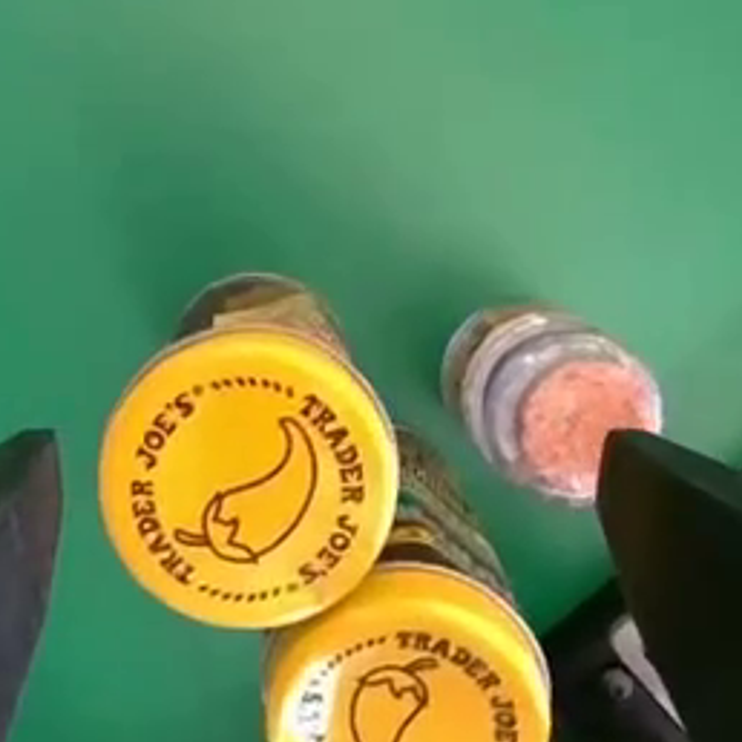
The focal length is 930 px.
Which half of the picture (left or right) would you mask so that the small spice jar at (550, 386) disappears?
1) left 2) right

2

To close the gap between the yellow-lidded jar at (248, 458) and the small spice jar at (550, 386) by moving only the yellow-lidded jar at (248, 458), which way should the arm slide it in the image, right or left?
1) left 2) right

2

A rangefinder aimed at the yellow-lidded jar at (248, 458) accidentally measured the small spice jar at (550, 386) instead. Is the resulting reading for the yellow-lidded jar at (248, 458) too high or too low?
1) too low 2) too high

2

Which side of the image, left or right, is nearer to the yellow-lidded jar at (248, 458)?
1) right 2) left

2

